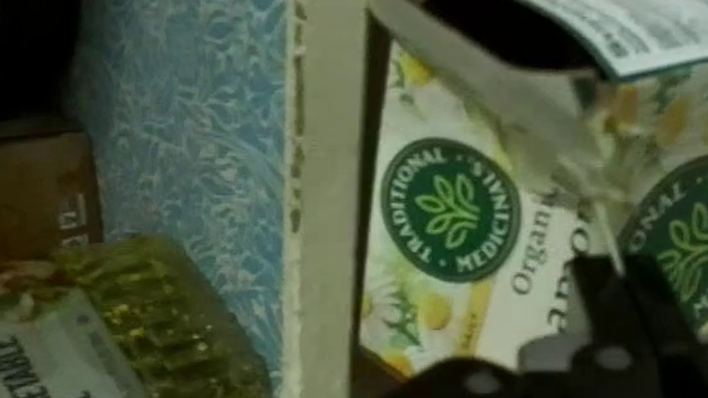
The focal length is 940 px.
depth gap point (99, 136) vs point (93, 262) (meters)	0.057
point (352, 275) depth estimate (meters)	0.276
depth margin point (88, 295) over point (345, 55) (meters)	0.039
distance from camera to point (73, 347) (meters)	0.270
point (99, 136) / point (93, 262) distance (meters)	0.072
distance camera to point (330, 245) (meters)	0.267
